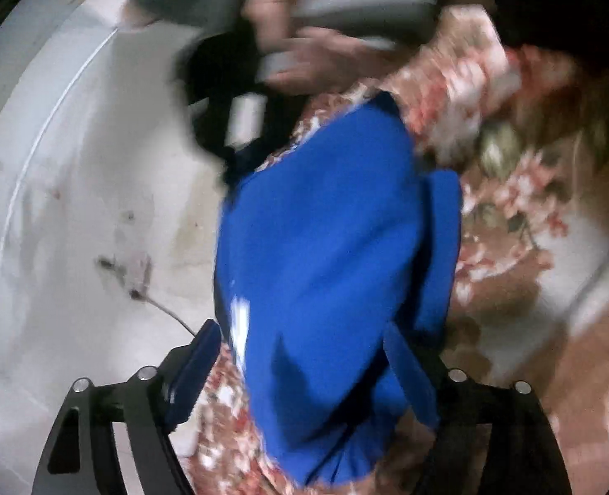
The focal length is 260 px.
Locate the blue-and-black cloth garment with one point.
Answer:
[330,267]

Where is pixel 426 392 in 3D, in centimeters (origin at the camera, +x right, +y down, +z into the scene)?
(3.9, 4.5, 6.4)

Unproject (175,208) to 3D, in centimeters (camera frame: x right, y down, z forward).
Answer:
(-47.4, -14.8, 84.9)

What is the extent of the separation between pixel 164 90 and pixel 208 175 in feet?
1.526

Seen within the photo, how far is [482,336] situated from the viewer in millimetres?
135

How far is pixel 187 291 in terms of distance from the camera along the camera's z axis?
0.864m

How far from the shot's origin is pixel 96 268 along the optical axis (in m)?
0.737

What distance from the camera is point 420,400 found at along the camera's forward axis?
0.218 feet

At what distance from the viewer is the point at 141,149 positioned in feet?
2.605

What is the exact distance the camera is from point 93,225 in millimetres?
730

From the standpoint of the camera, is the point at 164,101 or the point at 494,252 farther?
the point at 164,101

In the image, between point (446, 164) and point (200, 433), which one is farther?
point (200, 433)

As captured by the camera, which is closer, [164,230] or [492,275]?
[492,275]

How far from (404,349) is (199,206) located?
3.014 feet

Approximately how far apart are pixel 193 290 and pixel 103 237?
427mm

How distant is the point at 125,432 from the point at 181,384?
1.336 meters

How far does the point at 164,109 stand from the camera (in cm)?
81.8

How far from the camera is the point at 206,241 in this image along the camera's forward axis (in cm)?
88.9
